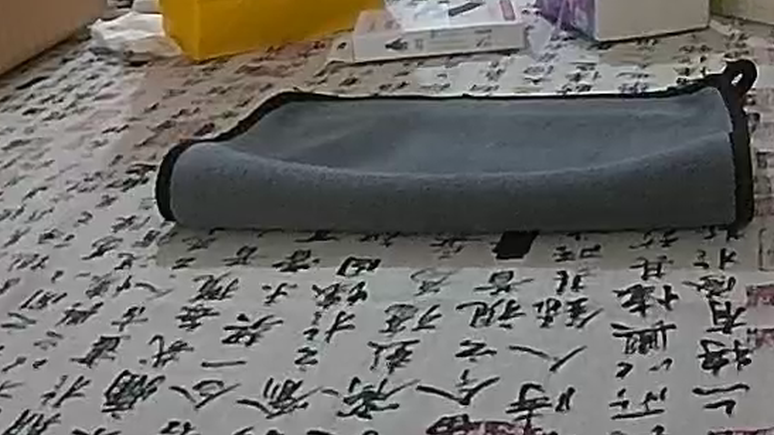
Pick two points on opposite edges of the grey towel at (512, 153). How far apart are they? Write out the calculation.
Actual size ≈ 28.8 cm
Edges: (160, 171), (748, 142)
Size in the image = √((748 - 160)² + (171 - 142)²) = 589 px
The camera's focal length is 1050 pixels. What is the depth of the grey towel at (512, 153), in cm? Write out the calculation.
Depth = focal length · actual size / size in the image = 1050 · 28.8 / 589 = 51.3 cm
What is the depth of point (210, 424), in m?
0.371
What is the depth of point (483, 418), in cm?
35.7
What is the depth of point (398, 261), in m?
0.477
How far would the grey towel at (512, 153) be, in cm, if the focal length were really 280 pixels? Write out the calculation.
Depth = focal length · actual size / size in the image = 280 · 28.8 / 589 = 13.7 cm
